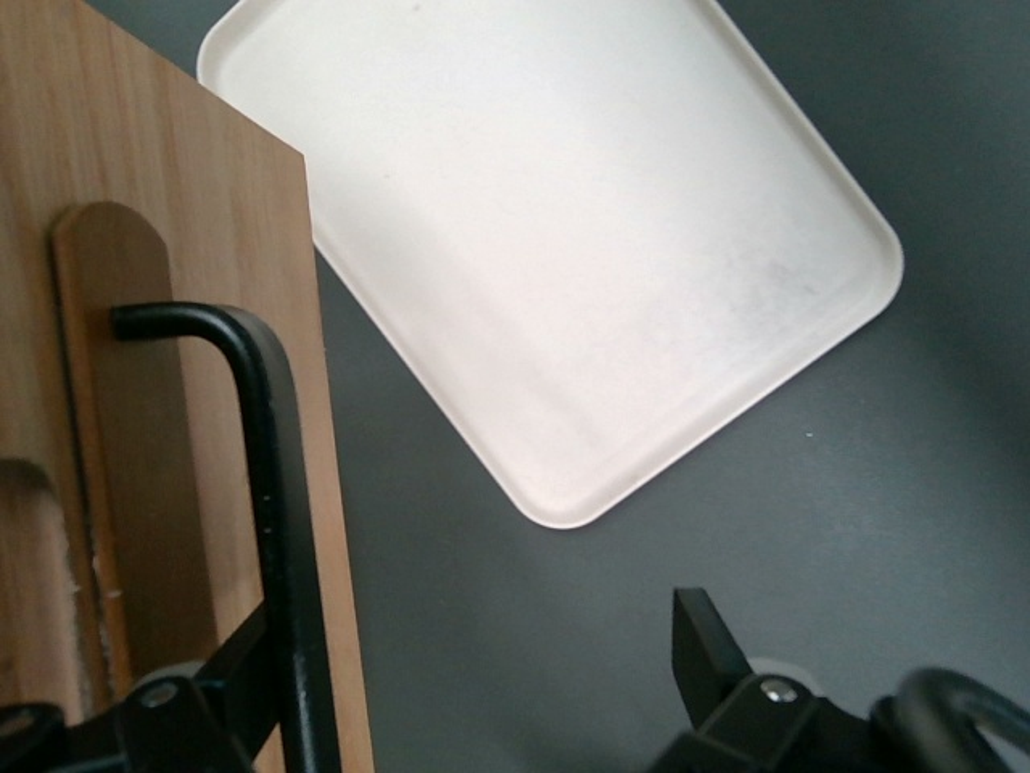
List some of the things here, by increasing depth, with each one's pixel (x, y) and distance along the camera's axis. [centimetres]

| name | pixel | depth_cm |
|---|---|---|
| wooden box with handle | [127, 551] | 12.9 |
| white plastic tray | [597, 234] | 37.4 |

